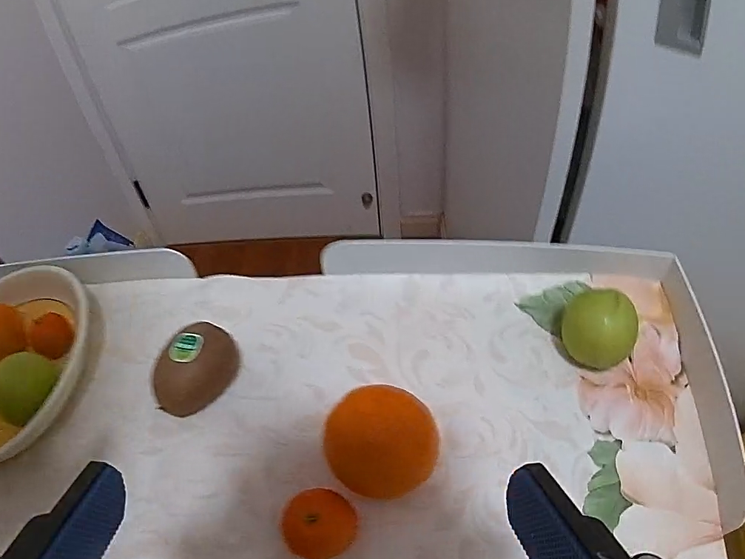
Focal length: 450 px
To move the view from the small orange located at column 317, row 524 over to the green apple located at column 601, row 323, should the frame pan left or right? Right.
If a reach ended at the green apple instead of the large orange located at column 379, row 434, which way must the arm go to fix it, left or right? Left.
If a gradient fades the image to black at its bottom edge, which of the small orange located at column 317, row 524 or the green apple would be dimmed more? The small orange.
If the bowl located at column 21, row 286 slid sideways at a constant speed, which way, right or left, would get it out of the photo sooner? Left.
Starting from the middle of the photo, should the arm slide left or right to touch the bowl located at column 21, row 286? Left.
